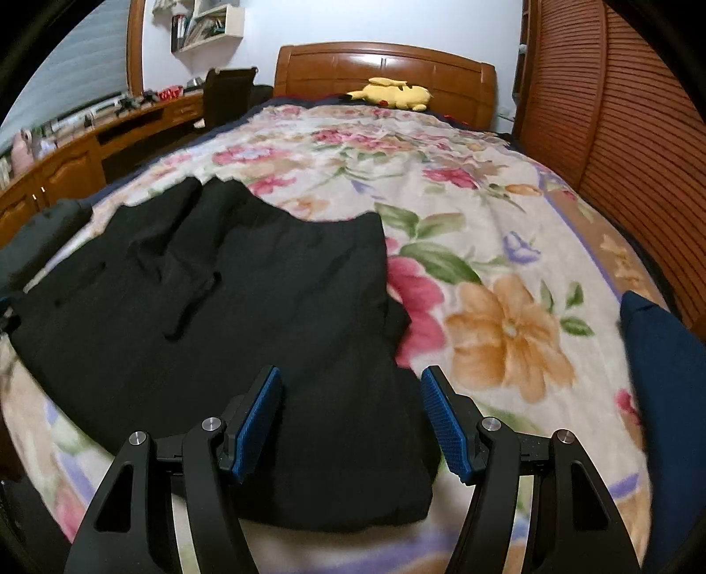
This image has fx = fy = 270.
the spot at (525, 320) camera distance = 23.0 centimeters
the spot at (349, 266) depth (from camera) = 23.4 centimeters
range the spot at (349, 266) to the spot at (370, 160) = 43.4 centimeters
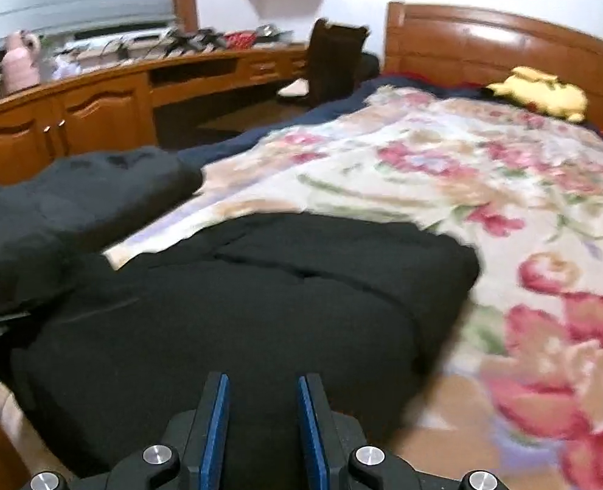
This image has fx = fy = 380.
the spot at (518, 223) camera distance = 47.2 centimeters
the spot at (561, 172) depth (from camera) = 74.9 centimeters
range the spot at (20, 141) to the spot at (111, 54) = 65.1 centimeters
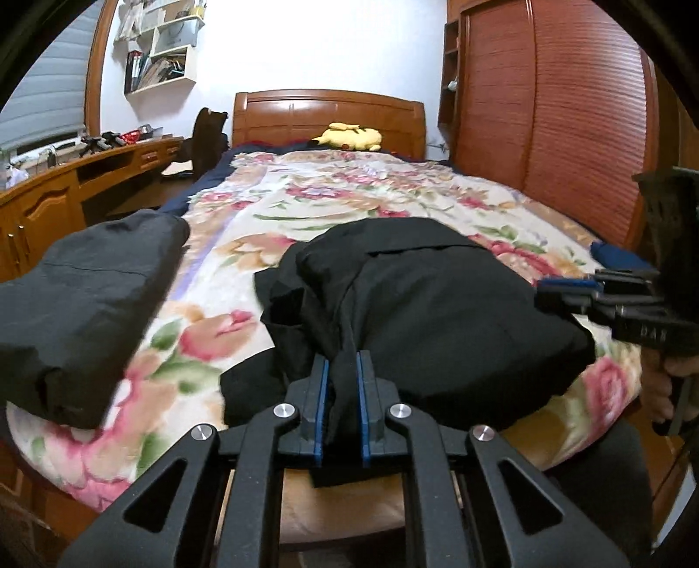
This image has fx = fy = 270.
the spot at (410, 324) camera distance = 15.9 centimeters
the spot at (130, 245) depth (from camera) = 24.1 centimeters
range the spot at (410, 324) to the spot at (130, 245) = 31.1 centimeters
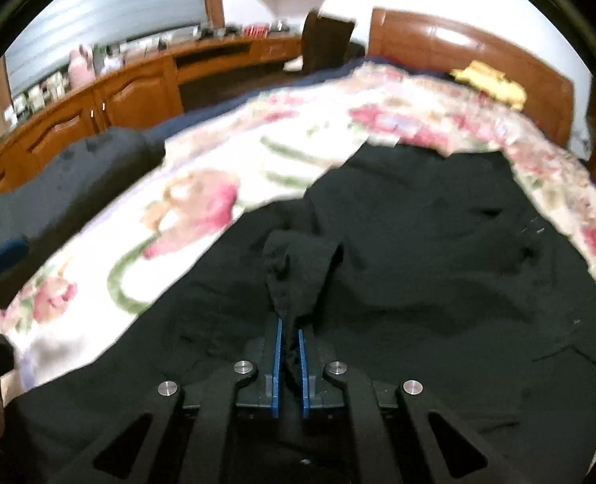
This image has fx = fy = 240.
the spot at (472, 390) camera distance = 9.8 centimeters
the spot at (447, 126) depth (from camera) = 49.0 centimeters
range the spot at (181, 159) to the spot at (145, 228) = 15.3 centimeters
